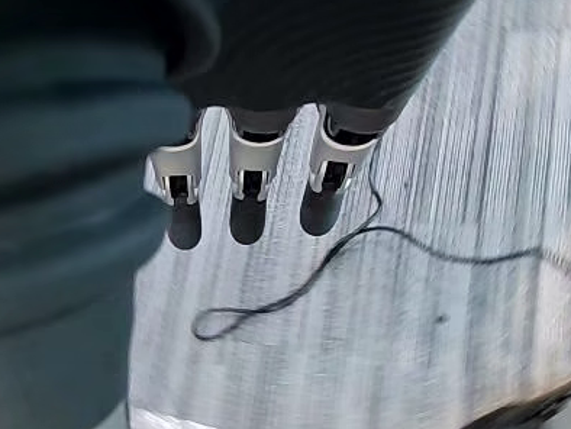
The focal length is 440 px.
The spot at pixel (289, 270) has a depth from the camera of 0.601 metres.
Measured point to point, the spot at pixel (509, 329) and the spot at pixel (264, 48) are 0.552 metres apart.
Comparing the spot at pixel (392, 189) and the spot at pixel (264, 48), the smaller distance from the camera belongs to the spot at pixel (264, 48).
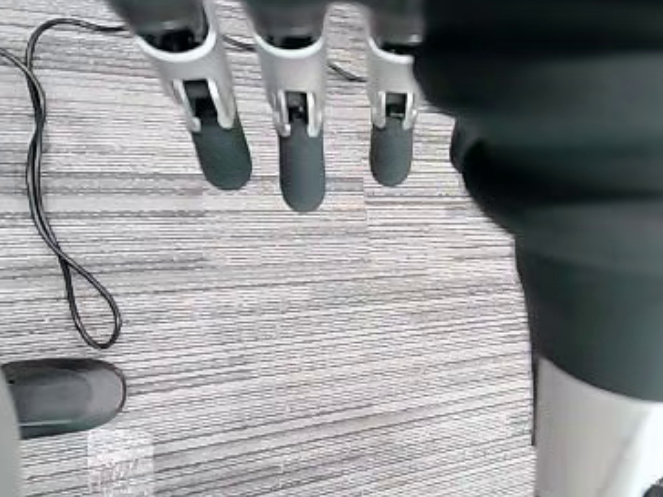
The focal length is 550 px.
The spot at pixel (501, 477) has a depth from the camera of 0.682 metres.
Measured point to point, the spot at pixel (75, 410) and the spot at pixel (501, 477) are 0.501 metres apart.
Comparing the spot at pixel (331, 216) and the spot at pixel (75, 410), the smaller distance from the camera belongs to the spot at pixel (75, 410).
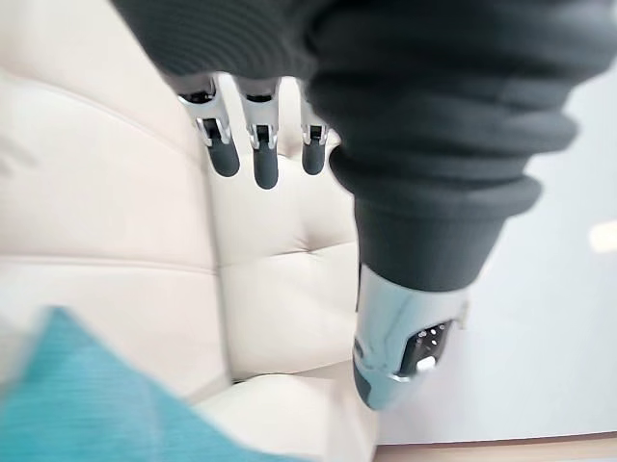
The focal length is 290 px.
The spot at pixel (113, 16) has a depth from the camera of 0.422 metres.
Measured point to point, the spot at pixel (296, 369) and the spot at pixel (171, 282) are 0.274 metres apart.
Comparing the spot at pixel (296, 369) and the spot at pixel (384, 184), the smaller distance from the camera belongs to the spot at pixel (384, 184).
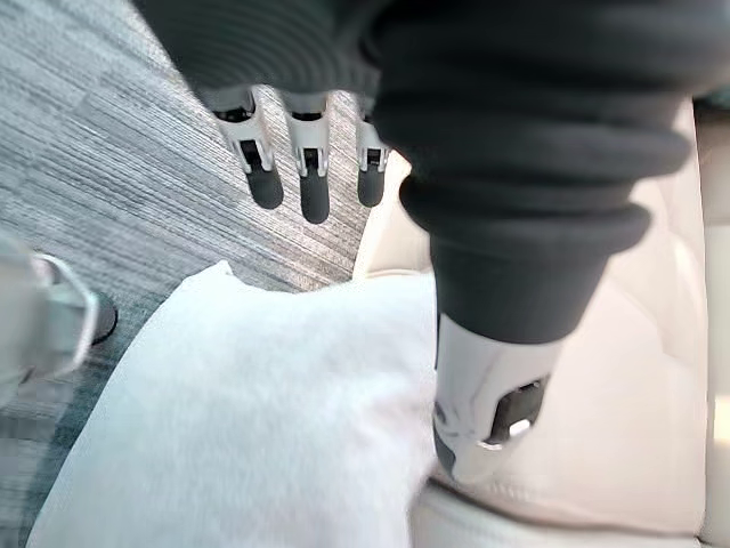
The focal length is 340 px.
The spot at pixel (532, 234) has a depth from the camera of 0.060 metres.
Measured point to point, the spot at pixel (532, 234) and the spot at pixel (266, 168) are 0.129 metres apart.
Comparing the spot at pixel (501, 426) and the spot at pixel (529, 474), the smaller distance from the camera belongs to the spot at pixel (501, 426).
